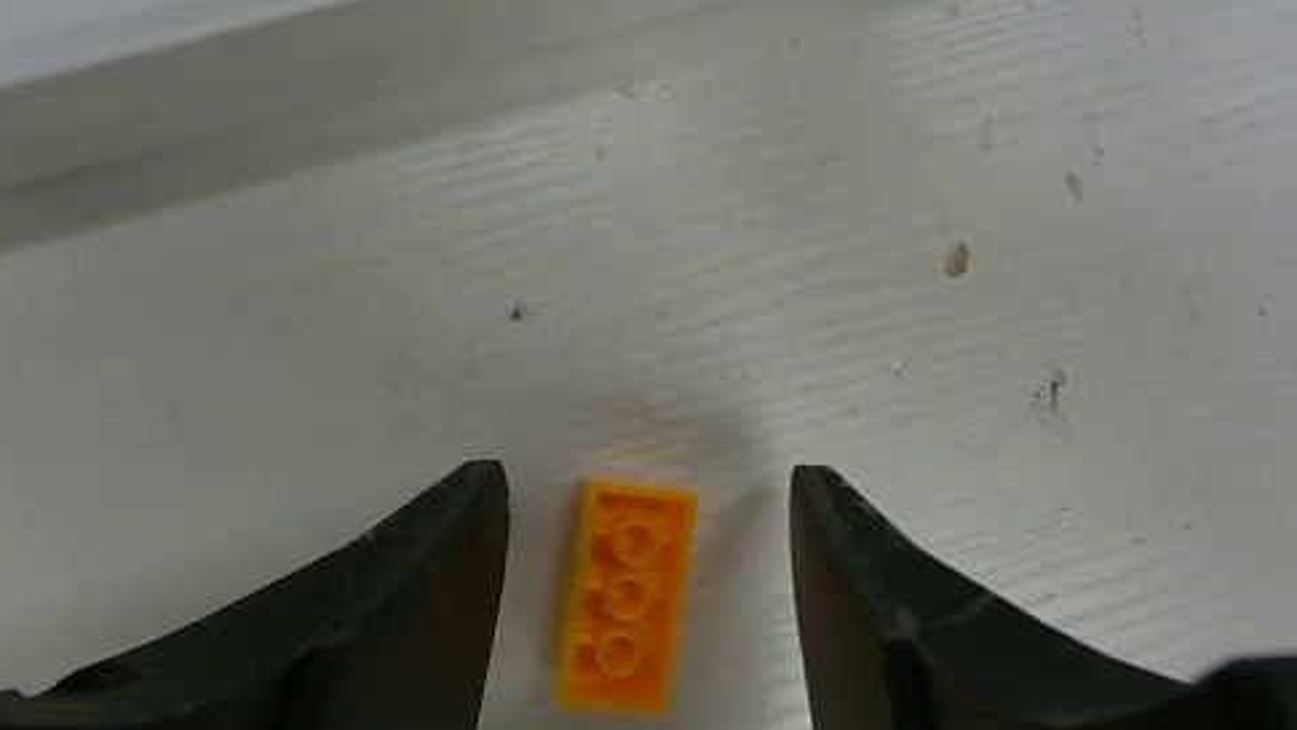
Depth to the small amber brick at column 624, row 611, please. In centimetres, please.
Close to 15 centimetres.
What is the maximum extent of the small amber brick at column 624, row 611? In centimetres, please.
Around 3 centimetres, longest side.
